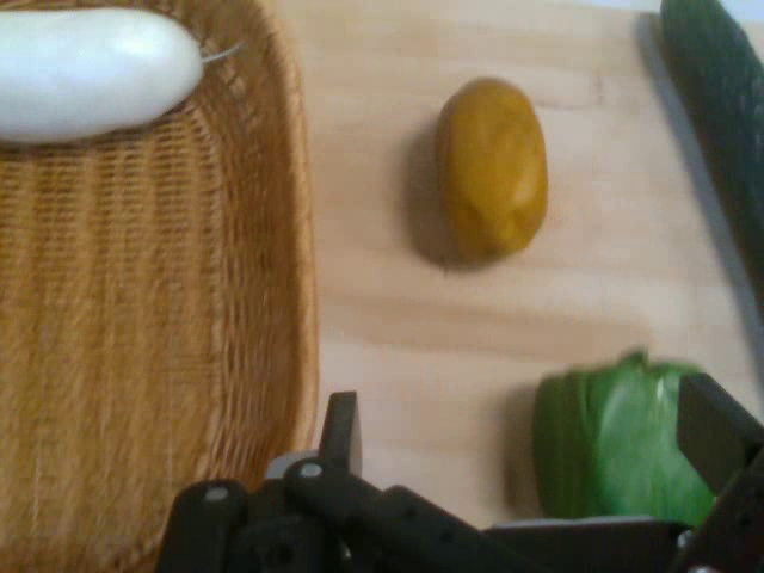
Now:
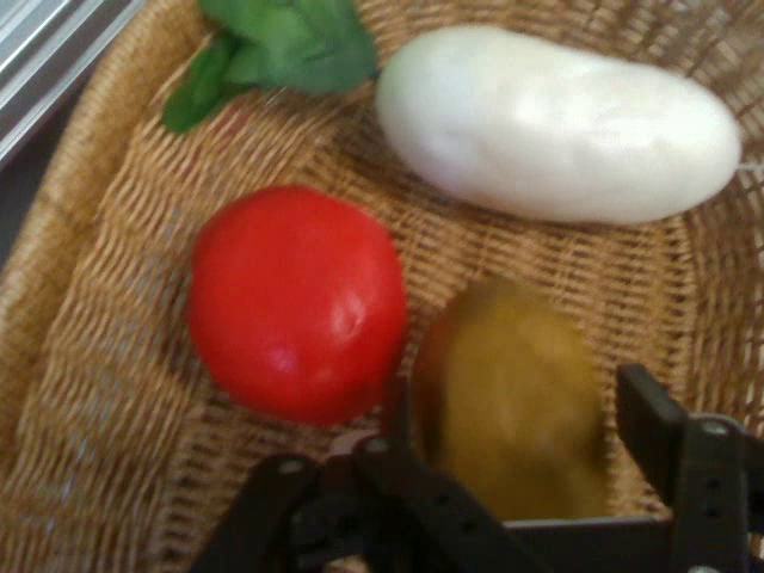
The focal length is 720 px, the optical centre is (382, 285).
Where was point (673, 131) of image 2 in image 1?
[128, 45]
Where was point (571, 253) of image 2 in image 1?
[121, 157]
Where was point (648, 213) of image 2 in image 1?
[147, 109]
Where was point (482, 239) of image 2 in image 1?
[50, 166]
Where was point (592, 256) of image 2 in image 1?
[139, 155]
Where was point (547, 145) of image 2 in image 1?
[40, 78]
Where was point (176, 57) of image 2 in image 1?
out of view
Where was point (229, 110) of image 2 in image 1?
out of view
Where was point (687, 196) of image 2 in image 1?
[166, 89]
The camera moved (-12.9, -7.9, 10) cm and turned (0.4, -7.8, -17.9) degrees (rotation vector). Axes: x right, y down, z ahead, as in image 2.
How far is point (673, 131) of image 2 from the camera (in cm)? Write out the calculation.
Same point in image 1: (128, 45)
Lens distortion: small
Corrected for the turn = (128, 45) rotated by (-0.4, 7.8, 17.9) degrees = (314, 8)
Disparity in x = 314 - 673 = -359 px
Pixels from centre = 314 - 382 = -68 px
Depth = (focal length * move right - pixels from centre * move ahead) / disparity = (720 * (-12.9) - (-68) * 10) / (-359) = (-9288 - (-680)) / (-359) = -8608 / (-359) = 24.0 cm
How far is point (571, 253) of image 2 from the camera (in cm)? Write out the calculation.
Same point in image 1: (121, 157)
Lens distortion: small
Corrected for the turn = (121, 157) rotated by (-0.4, 7.8, 17.9) degrees = (275, 110)
Disparity in x = 275 - 571 = -296 px
Pixels from centre = 275 - 382 = -107 px
Depth = (focal length * move right - pixels from centre * move ahead) / disparity = (720 * (-12.9) - (-107) * 10) / (-296) = (-9288 - (-1070)) / (-296) = -8218 / (-296) = 27.8 cm
